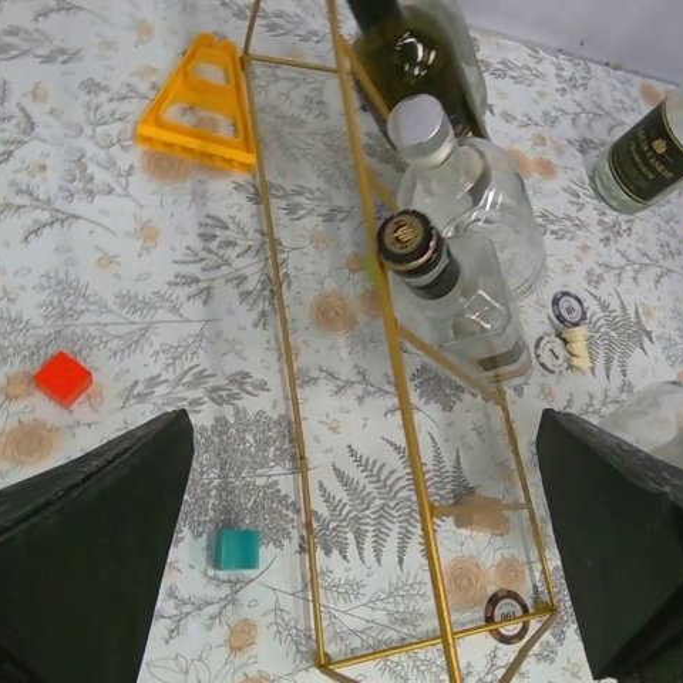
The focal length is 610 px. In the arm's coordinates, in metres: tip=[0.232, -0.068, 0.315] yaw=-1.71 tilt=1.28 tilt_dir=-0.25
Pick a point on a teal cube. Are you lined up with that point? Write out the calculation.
Teal cube: pixel (235, 539)
Spot straight below the gripper: (200, 534)
Offset right in the picture ≈ 0.020 m
Offset up in the picture ≈ -0.004 m
Picture right, in the arm's axes = (cos(yaw), sin(yaw)) = (cos(-1.71), sin(-1.71)) = (-0.139, -0.990)
Picture up, in the arm's axes = (-sin(yaw), cos(yaw)) = (0.990, -0.139)
Move = offset right × picture right + offset up × picture up = 0.020 × (-0.139, -0.990) + (-0.004) × (0.990, -0.139) = (-0.007, -0.019) m
Goal = tip + move = (0.232, -0.068) + (-0.007, -0.019) = (0.225, -0.087) m
Distance to move = √((-0.007)² + (-0.019)²) = 0.02025 m
Lined up (within 0.02 m)? 0.02025 ≥ 0.02, so no
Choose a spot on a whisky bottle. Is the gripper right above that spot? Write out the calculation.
Whisky bottle: pixel (403, 46)
Spot straight below the gripper: (200, 534)
Offset right in the picture ≈ 0.070 m
Offset up in the picture ≈ 0.286 m
Picture right, in the arm's axes = (cos(yaw), sin(yaw)) = (cos(-1.71), sin(-1.71)) = (-0.139, -0.990)
Picture up, in the arm's axes = (-sin(yaw), cos(yaw)) = (0.990, -0.139)
Move = offset right × picture right + offset up × picture up = 0.070 × (-0.139, -0.990) + 0.286 × (0.990, -0.139) = (0.273, -0.109) m
Goal = tip + move = (0.232, -0.068) + (0.273, -0.109) = (0.505, -0.177) m
Distance to move = √(0.273² + (-0.109)²) = 0.294 m
Lined up (within 0.02 m)? 0.294 ≥ 0.02, so no
